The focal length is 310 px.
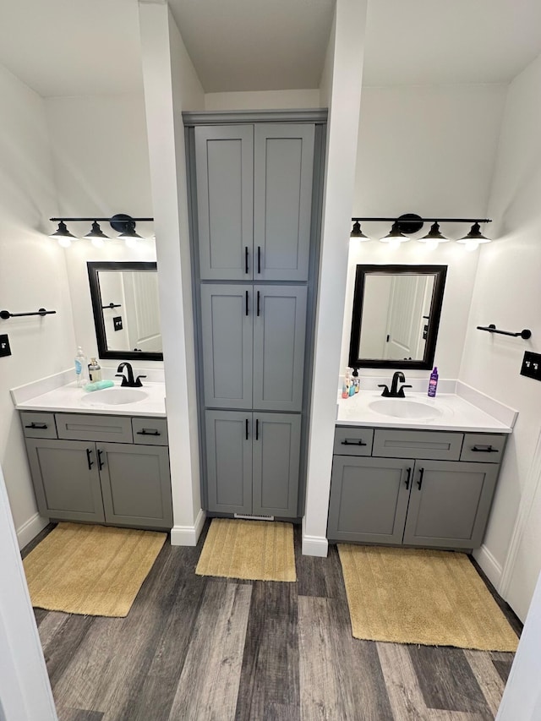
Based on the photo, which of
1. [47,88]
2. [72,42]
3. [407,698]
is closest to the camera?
[407,698]

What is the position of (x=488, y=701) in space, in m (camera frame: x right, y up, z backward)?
(0.89, -1.40, -1.27)

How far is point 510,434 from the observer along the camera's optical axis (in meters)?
1.68

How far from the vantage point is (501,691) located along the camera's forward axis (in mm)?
1298

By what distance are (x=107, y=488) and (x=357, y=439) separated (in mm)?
1591

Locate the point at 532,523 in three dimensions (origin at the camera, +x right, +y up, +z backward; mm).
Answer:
(1286, -802, -1516)

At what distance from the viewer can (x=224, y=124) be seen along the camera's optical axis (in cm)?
157

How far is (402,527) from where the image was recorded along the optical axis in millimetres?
1869

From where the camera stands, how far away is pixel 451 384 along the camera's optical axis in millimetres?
2172

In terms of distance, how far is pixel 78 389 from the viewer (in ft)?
7.11

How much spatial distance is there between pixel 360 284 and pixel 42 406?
214cm

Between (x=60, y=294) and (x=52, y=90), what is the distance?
1227mm

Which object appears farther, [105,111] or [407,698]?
[105,111]

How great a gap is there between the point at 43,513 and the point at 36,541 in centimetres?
16

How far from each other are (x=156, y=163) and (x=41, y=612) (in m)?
2.31

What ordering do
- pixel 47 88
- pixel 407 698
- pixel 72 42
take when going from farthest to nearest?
pixel 47 88
pixel 72 42
pixel 407 698

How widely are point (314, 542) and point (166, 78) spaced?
2.55 metres

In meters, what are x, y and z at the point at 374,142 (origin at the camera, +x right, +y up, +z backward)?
(0.64, 1.34, -1.90)

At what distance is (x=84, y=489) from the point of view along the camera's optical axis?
1981mm

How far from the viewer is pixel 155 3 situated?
1322 millimetres

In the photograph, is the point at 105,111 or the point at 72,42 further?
the point at 105,111

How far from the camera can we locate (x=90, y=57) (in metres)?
1.63
